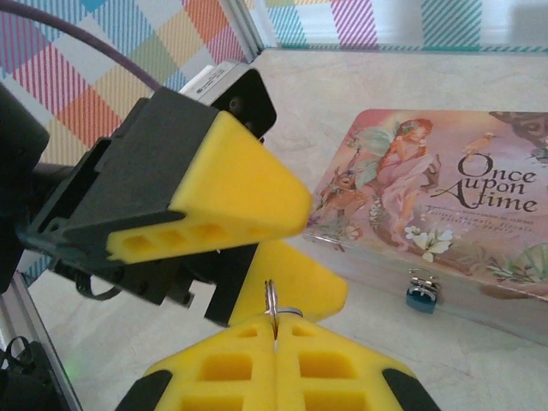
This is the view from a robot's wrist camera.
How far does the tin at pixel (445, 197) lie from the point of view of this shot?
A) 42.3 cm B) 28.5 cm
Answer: B)
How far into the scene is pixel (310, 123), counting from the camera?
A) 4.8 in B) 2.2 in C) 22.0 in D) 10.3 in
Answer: C)
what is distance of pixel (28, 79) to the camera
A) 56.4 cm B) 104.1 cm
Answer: A)
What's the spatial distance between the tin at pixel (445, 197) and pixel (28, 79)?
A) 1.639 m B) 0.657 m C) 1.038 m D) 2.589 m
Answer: B)
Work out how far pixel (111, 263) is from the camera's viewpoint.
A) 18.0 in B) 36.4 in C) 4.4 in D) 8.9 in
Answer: C)
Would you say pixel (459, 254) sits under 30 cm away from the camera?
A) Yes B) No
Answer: A)
